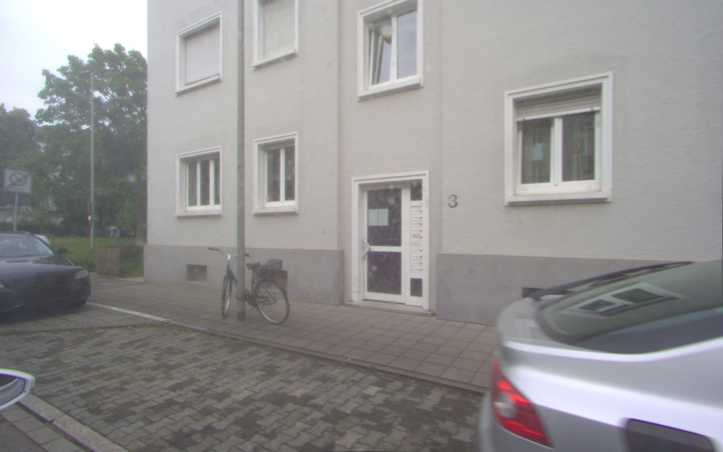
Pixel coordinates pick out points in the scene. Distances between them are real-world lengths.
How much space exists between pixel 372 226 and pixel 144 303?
186 inches

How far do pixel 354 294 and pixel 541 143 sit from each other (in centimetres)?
400

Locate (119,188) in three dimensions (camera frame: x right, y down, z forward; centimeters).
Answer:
(-2435, -427, 3717)

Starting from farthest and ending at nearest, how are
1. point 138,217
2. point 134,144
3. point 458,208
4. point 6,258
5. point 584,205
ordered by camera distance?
point 138,217 → point 134,144 → point 6,258 → point 458,208 → point 584,205

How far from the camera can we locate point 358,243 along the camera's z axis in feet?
22.8

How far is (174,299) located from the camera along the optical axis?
7715mm

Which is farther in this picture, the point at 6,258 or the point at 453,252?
the point at 6,258

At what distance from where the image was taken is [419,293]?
21.3ft

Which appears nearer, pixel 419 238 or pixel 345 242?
pixel 419 238

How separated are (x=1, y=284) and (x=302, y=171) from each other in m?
5.12

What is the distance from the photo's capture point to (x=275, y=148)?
8.13 metres

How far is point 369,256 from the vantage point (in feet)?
23.2

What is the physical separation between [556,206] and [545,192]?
0.33 metres

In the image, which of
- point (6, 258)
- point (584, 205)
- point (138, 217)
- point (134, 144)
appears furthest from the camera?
point (138, 217)

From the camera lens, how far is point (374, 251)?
6998mm

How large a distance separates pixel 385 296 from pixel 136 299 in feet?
17.2

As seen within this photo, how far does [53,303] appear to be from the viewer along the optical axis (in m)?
6.23

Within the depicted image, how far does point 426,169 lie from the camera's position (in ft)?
20.4

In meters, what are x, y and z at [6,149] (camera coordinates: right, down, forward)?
(-32.25, -7.28, 33.53)

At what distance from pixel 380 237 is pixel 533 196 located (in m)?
2.72

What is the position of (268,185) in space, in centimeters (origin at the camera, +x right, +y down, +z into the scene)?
(-209, -102, 830)

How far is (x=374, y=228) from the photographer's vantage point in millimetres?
7020

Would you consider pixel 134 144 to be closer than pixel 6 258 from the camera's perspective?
No
